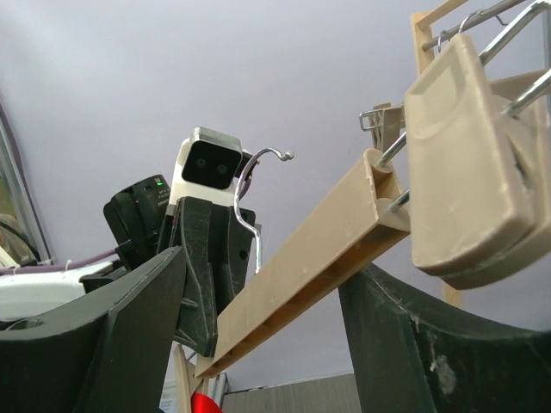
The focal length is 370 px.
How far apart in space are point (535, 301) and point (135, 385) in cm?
89.8

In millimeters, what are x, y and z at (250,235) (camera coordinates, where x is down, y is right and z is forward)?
(22, -19, 288)

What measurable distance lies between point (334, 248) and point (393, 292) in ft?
0.061

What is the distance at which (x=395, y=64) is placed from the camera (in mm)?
682

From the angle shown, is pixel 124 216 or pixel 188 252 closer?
pixel 188 252

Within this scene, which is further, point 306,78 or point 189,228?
point 306,78

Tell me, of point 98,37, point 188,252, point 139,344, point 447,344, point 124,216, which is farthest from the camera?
point 98,37

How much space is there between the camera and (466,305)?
773 millimetres

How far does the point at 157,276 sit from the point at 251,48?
642 millimetres

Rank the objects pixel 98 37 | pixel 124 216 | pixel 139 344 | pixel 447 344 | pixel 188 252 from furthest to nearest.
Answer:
pixel 98 37 → pixel 124 216 → pixel 188 252 → pixel 139 344 → pixel 447 344

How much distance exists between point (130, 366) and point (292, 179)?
2.102 ft

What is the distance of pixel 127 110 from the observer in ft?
2.273

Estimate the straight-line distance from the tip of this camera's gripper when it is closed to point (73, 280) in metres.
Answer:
0.332

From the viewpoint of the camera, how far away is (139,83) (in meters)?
0.684

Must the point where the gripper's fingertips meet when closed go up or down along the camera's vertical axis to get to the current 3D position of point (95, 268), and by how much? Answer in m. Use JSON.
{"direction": "down", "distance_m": 0.049}

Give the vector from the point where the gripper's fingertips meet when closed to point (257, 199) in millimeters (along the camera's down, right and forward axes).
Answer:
(-34, -28, 578)

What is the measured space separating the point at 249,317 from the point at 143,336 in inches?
2.41

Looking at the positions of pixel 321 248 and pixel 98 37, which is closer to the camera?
pixel 321 248

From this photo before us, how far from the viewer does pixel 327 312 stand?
0.776m

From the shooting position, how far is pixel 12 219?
707 mm

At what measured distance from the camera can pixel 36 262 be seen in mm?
702

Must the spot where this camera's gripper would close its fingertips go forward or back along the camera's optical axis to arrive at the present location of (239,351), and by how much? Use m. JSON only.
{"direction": "forward", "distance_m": 0.022}

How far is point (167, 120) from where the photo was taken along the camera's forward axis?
0.696 metres

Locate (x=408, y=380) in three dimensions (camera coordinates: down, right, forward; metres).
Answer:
(0.036, 0.028, 0.078)

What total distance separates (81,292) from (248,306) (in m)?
0.310

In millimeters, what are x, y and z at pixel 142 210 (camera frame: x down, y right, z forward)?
(4, -125, 348)

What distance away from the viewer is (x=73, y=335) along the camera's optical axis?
64 mm
